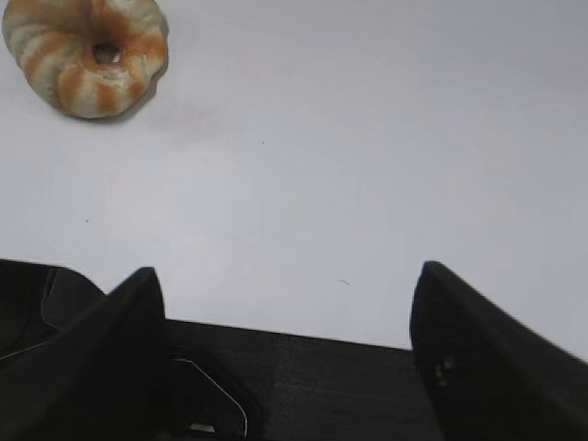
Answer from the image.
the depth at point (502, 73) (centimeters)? 34.4 cm
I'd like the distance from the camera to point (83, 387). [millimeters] 78 mm
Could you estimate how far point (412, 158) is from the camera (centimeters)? 33.1 cm
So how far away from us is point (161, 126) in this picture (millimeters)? 337 mm
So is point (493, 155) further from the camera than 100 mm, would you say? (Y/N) Y
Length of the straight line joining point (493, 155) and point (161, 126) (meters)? 0.234 m
